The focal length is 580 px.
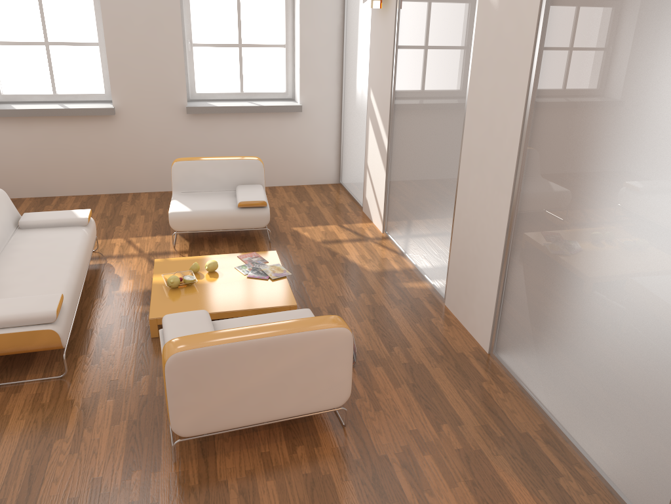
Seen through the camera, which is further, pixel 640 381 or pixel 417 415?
pixel 417 415

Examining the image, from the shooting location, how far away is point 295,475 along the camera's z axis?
2.81 meters

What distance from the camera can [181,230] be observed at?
17.3 feet

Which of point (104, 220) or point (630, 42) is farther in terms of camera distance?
point (104, 220)

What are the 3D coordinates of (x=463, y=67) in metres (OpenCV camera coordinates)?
(0.87, -1.25, 3.93)

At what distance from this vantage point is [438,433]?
311 cm

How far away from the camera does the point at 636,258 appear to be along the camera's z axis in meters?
2.50

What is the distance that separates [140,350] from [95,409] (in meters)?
0.61

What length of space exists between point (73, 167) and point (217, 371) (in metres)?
4.85

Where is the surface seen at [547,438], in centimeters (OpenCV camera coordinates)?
(113, 99, 310)

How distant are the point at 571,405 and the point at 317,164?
489 centimetres

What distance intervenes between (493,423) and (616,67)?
1899 millimetres

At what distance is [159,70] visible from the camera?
21.1 ft

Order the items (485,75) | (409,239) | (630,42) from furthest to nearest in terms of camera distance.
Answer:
(409,239)
(485,75)
(630,42)

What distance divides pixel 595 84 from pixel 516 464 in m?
1.87

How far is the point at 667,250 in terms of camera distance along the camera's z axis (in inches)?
92.0

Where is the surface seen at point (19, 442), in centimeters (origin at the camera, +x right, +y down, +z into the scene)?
(-162, 97, 297)

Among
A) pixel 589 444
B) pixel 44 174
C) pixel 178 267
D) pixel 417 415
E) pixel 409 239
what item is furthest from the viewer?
pixel 44 174

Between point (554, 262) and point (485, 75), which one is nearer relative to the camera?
point (554, 262)

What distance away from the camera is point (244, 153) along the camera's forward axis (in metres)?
7.02

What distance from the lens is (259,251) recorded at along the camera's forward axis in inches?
211

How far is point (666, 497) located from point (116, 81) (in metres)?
6.19

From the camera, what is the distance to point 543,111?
10.1 feet
